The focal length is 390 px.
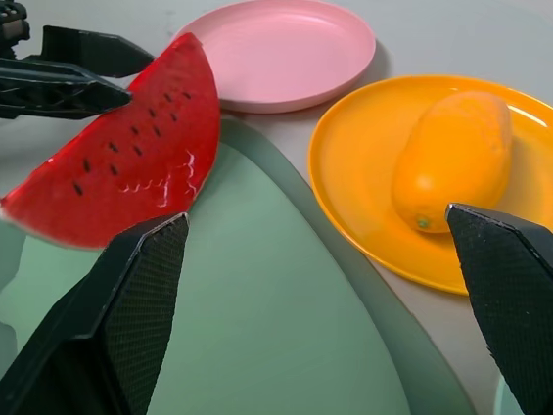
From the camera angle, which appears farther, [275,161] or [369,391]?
[275,161]

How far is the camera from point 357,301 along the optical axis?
8.24 inches

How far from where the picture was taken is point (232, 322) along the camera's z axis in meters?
0.21

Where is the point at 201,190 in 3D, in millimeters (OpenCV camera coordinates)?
(-52, -12, 268)

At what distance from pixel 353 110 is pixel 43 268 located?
0.24 meters

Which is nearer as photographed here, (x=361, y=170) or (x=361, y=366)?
(x=361, y=366)

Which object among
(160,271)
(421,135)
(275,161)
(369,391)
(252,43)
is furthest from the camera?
(252,43)

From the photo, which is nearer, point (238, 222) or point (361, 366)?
point (361, 366)

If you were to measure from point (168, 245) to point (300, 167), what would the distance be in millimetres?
198

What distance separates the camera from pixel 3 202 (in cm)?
17.1

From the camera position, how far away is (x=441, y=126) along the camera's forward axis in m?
0.22

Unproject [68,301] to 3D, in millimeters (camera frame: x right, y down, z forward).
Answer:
(-34, 15, 63)

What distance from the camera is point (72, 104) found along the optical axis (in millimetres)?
196

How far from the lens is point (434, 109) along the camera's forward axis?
0.23 meters

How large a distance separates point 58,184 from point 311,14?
0.34 metres

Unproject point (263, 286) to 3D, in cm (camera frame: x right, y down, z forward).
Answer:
(-0.7, 4.5, 22.0)

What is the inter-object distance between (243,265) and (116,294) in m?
0.17

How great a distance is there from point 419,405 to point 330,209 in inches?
4.35

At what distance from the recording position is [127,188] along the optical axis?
22.1 centimetres

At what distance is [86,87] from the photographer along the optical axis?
191mm

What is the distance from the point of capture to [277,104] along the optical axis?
30.4 cm

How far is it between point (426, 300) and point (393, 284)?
1.9 centimetres

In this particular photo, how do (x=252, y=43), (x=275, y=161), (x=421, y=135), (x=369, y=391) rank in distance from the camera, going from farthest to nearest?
(x=252, y=43)
(x=275, y=161)
(x=421, y=135)
(x=369, y=391)
